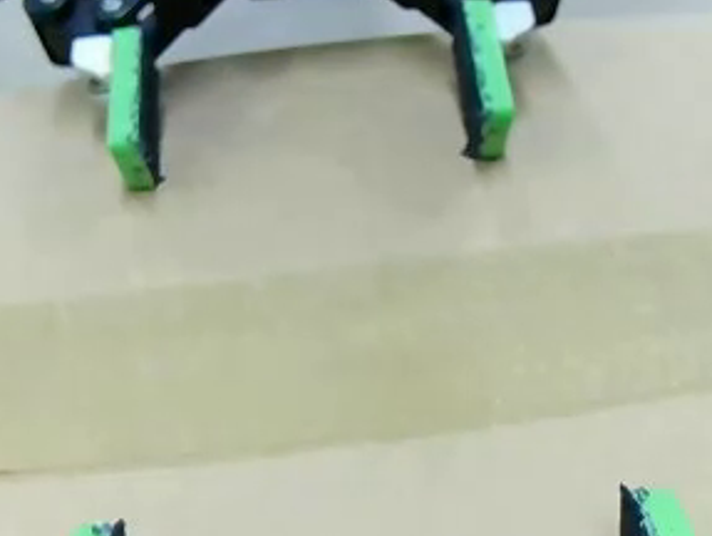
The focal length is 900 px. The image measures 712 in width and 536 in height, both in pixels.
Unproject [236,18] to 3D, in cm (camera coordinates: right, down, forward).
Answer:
(-6.8, -14.4, 50.8)

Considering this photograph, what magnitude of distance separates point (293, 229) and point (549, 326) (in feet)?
0.218

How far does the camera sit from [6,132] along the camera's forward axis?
10.08 inches

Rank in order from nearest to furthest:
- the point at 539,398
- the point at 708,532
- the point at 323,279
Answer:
the point at 708,532 < the point at 539,398 < the point at 323,279

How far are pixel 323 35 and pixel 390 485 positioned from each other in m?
0.359

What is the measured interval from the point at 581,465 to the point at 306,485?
54 mm

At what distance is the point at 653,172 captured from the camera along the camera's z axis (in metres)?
0.231

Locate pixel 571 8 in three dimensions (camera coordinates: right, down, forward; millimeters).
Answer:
(123, -149, 496)

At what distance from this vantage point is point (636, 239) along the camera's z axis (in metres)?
0.213

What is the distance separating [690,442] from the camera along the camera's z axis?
6.76 inches

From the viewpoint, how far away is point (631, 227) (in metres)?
0.216

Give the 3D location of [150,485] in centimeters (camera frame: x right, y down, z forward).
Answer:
(-4.0, 4.2, 17.1)

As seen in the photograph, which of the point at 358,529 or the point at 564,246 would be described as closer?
the point at 358,529

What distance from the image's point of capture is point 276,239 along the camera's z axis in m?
0.218

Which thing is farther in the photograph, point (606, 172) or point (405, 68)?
point (405, 68)

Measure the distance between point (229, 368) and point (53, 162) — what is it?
9.4 cm

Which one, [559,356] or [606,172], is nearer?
[559,356]

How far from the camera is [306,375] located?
0.189 metres

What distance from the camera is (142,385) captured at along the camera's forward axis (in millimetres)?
188

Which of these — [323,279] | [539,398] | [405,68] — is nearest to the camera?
[539,398]

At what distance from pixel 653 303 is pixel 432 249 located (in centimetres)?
5.3

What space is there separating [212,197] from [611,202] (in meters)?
0.102

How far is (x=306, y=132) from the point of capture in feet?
0.812
